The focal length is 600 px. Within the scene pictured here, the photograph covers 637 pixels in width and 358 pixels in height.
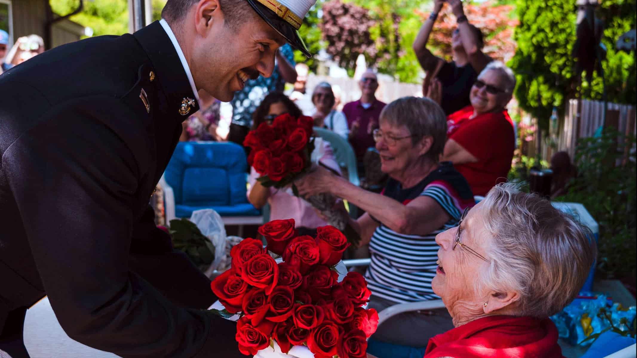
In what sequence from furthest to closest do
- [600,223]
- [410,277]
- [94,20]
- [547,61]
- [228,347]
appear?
[94,20]
[547,61]
[600,223]
[410,277]
[228,347]

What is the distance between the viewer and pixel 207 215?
3096 millimetres

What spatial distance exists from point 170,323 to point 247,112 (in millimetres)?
4842

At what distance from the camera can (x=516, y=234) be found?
1630mm

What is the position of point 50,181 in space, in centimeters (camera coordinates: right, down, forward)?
(-51, 1, 113)

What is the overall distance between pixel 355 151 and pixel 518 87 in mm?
6857

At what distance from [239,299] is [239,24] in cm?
65

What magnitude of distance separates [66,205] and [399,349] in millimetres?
1779

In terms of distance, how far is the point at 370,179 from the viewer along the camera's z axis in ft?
16.2

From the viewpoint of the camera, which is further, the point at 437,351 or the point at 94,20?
the point at 94,20

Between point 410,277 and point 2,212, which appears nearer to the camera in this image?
point 2,212

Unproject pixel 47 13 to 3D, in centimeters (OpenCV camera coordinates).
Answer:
(-597, -365, 1315)

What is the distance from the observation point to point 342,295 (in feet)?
4.68

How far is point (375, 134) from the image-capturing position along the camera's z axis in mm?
3131

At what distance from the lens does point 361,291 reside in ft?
4.77

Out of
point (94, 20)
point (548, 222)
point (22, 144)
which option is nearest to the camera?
point (22, 144)

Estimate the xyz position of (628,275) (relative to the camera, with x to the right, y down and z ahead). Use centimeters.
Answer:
(275, 86, 529)

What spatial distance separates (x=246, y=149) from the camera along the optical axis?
6.25m

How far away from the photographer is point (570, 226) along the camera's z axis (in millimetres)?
1624

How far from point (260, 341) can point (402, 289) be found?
57.8 inches

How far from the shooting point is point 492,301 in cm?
166

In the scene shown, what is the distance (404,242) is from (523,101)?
9.99 metres

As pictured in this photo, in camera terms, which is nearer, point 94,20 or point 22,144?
point 22,144
